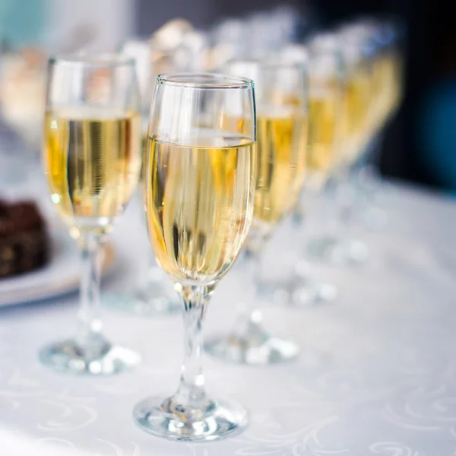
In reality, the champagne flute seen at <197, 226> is five centimetres wide.
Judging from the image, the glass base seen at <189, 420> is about six centimetres long.
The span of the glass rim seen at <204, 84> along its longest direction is five centimetres.
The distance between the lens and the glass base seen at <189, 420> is sixty-five centimetres.
